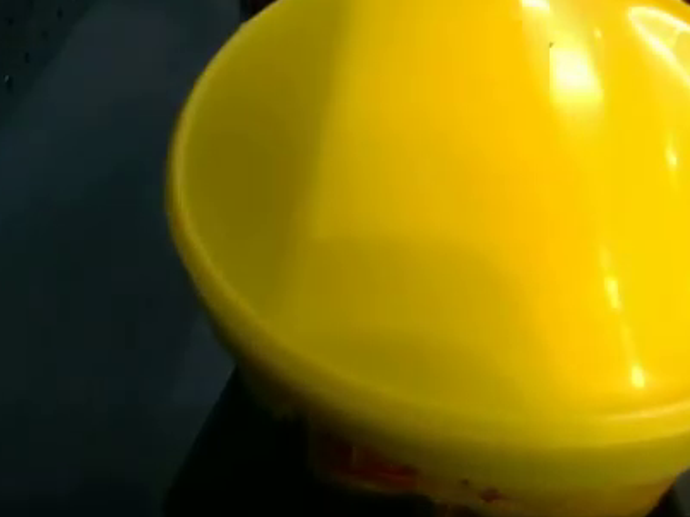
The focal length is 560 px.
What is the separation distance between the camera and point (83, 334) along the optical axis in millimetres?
275

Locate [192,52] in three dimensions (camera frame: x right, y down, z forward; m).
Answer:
(-0.107, -0.146, 0.415)

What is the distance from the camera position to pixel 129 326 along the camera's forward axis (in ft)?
0.912

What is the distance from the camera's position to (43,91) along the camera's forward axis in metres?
0.386

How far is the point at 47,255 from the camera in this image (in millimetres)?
304

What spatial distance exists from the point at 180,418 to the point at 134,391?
2.5cm

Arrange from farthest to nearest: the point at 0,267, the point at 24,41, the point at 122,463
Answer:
the point at 24,41 > the point at 0,267 > the point at 122,463

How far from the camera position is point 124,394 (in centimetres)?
25.7

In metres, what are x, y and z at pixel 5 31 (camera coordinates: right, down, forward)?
(-0.206, -0.139, 0.372)

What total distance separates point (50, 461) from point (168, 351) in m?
0.060

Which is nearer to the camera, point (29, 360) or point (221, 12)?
point (29, 360)

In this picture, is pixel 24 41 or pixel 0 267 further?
pixel 24 41

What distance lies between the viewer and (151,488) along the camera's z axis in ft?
0.768

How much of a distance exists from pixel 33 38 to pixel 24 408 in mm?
258

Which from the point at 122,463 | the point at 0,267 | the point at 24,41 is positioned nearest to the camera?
the point at 122,463

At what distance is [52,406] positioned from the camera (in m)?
0.255

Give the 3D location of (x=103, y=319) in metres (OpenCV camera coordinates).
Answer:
(-0.112, 0.029, 0.280)

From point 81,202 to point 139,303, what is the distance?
0.261 feet

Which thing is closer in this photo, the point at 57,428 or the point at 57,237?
the point at 57,428

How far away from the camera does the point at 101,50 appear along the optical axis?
0.415m

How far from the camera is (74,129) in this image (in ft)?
1.193

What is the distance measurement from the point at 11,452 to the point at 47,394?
0.025 meters

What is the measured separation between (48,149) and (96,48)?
0.342 ft
